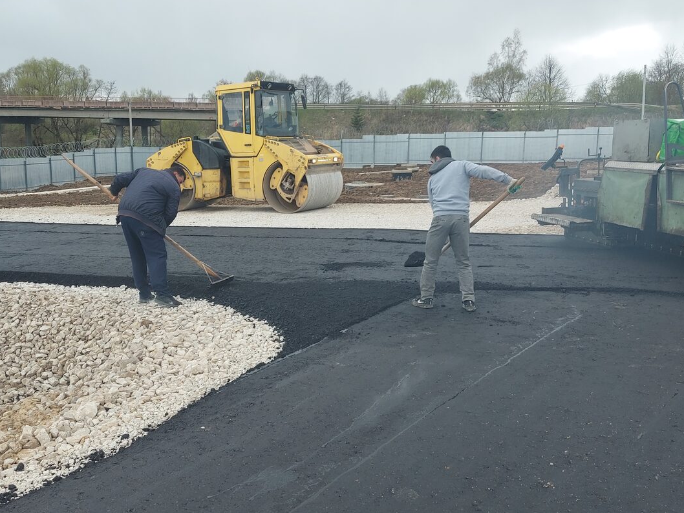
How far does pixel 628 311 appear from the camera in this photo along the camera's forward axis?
6492mm

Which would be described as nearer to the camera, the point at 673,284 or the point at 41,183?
the point at 673,284

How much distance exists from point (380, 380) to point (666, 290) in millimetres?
3806

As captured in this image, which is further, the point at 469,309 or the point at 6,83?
the point at 6,83

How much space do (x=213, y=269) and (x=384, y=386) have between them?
444 centimetres

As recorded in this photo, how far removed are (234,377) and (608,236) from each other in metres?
6.14

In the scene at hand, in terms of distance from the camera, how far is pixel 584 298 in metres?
7.02

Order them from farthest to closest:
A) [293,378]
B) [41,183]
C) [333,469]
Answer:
[41,183], [293,378], [333,469]

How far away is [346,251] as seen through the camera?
33.0 feet

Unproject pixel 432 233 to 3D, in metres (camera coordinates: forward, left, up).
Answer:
(6.71, -0.84, 0.21)

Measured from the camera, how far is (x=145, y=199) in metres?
6.99

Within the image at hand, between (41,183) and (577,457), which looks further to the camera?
(41,183)

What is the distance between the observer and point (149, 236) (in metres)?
7.04

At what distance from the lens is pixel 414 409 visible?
4387 millimetres

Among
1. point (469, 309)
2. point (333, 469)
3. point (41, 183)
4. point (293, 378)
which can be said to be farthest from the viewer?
point (41, 183)

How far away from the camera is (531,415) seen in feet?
13.9

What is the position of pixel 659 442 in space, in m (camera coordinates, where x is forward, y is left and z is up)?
(3.89, -1.70, -1.00)

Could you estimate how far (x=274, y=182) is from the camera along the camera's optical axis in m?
15.9

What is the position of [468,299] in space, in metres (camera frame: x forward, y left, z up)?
(6.62, -1.16, -0.40)

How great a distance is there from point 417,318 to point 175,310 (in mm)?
2340

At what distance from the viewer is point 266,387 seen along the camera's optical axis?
4899 mm

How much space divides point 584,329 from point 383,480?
3.07 metres

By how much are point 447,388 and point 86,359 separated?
11.1ft
